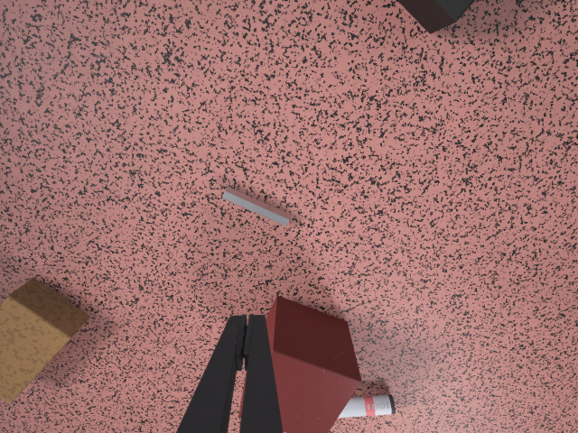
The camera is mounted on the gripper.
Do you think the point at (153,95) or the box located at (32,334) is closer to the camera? The closer one is the point at (153,95).
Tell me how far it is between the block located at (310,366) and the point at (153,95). I'd say 19.0 cm.
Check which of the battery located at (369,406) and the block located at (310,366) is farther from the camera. My answer is the battery.
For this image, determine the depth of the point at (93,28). 19.1 cm or so.
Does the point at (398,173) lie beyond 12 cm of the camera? yes
